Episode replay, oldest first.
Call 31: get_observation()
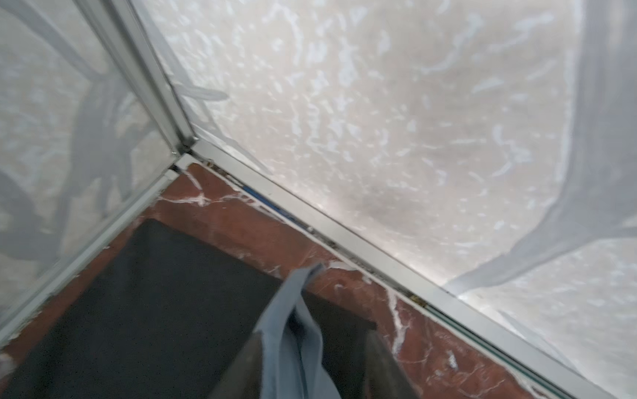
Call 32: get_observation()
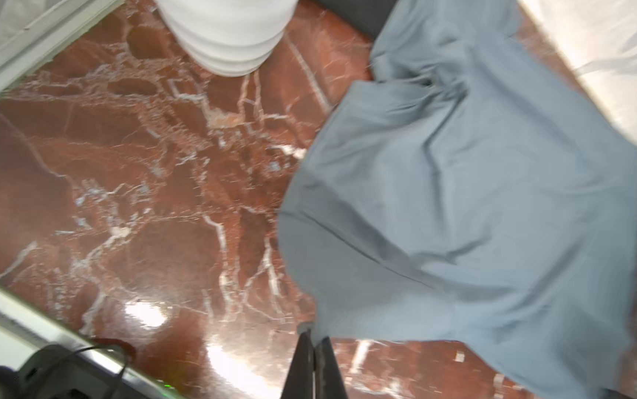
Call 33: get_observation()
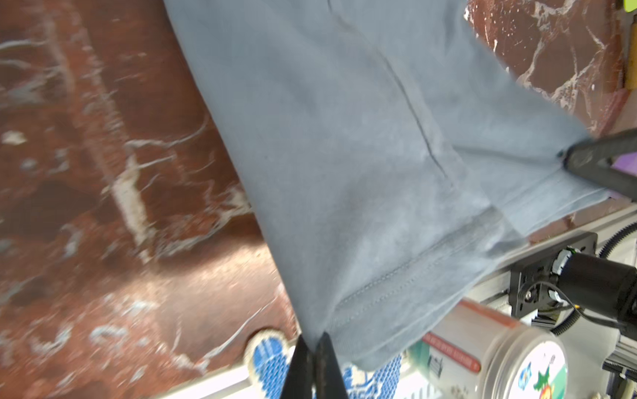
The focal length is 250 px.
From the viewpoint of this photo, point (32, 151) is 11 cm away.
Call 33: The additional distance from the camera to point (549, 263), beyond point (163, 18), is 19 cm.
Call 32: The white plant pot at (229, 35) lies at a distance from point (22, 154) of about 19 cm.
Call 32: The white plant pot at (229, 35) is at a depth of 18 cm.
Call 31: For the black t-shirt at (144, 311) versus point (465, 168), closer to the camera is point (465, 168).
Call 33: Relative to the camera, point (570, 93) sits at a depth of 31 cm.
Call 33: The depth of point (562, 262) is 32 cm.
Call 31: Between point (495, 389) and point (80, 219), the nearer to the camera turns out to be point (495, 389).
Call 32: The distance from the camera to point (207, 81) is 25 cm.
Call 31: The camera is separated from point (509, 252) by 19 cm.
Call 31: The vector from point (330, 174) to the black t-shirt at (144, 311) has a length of 20 cm.
